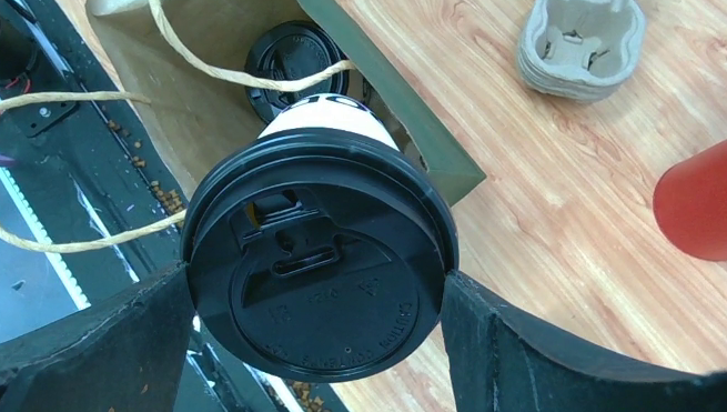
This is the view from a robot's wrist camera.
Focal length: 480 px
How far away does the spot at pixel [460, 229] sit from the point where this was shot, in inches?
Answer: That's 19in.
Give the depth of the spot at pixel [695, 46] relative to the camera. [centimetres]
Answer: About 54cm from the camera.
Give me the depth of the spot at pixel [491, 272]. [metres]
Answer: Close to 0.48m.
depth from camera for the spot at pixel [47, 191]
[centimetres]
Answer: It's about 50cm away.
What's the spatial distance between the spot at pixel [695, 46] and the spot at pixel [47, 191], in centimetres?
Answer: It comes to 73cm.
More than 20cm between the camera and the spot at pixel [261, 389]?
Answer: Yes
